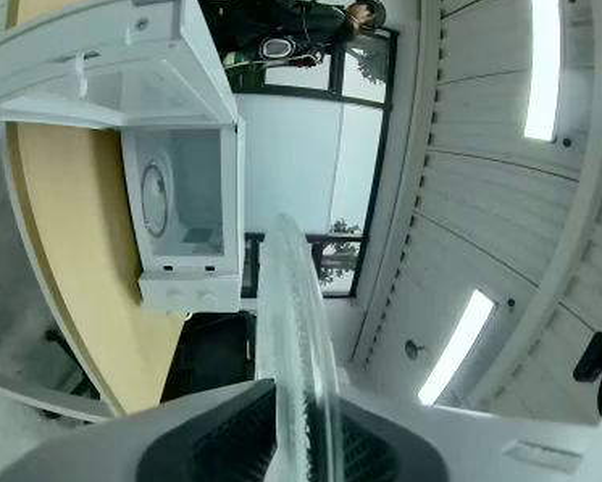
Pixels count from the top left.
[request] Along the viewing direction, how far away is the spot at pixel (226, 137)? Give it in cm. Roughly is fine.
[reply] 44 centimetres
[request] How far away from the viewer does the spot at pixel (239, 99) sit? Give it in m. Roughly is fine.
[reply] 2.32 metres
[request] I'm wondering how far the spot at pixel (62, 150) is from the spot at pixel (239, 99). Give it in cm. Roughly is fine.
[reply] 248 centimetres
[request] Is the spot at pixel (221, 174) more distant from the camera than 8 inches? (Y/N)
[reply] Y
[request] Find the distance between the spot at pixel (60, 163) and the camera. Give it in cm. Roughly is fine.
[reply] 25 centimetres
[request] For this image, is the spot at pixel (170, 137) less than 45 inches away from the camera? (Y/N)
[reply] Y
